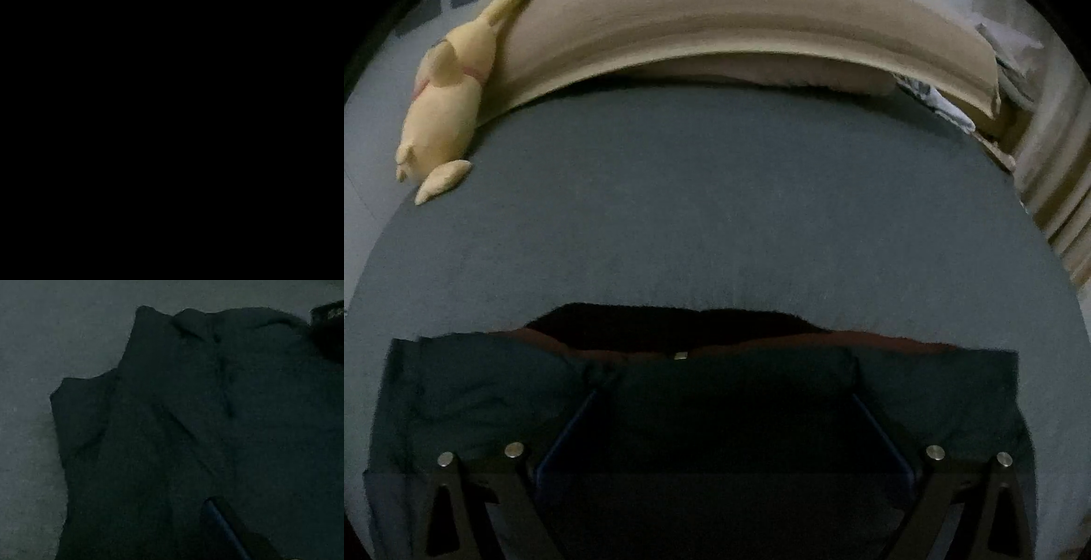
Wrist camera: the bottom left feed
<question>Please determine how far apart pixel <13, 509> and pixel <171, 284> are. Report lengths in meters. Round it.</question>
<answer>0.36 meters.</answer>
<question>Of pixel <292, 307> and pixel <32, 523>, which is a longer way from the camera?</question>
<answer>Pixel <292, 307>.</answer>
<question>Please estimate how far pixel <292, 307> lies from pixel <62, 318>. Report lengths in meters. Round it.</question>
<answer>0.32 meters.</answer>
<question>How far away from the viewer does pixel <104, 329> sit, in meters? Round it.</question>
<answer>0.32 meters.</answer>
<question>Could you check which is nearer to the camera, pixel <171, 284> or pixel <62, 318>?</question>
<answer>Pixel <62, 318>.</answer>
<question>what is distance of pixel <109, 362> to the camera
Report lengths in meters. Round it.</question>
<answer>0.28 meters.</answer>
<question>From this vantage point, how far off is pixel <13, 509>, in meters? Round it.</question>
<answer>0.17 meters.</answer>
